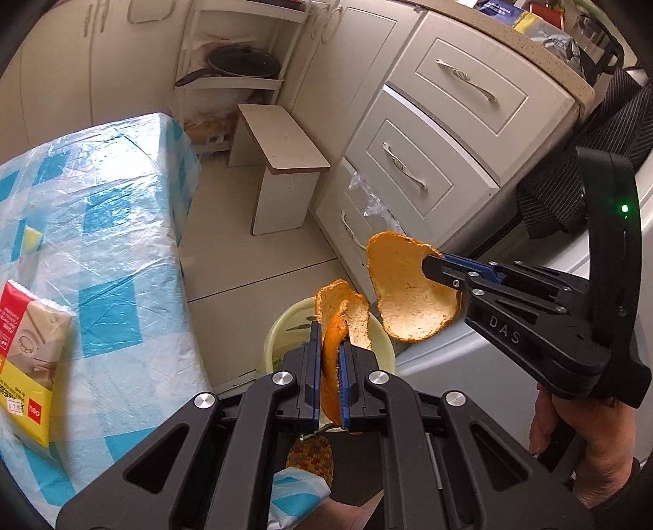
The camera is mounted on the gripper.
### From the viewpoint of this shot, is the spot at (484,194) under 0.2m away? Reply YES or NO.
NO.

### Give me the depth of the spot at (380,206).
Around 0.535m.

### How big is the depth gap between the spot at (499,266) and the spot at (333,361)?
Around 0.045m.

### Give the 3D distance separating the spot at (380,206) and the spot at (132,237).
Around 0.479m.

